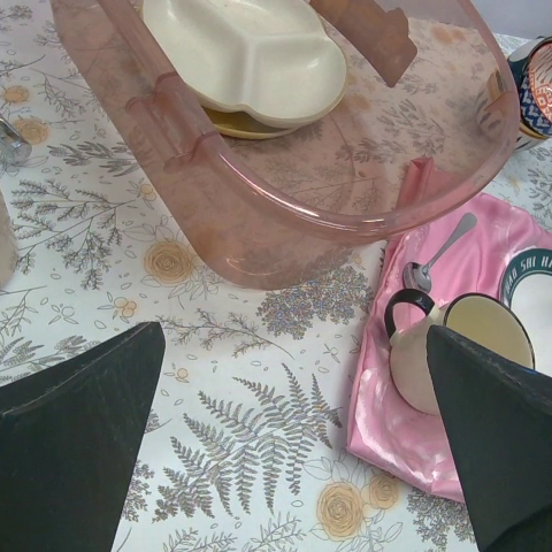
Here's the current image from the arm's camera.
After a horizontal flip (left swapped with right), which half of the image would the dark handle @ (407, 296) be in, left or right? left
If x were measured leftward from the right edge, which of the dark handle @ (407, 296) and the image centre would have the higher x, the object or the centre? the centre
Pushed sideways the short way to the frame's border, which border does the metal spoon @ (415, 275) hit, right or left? right
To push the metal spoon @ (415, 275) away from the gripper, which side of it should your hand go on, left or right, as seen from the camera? left
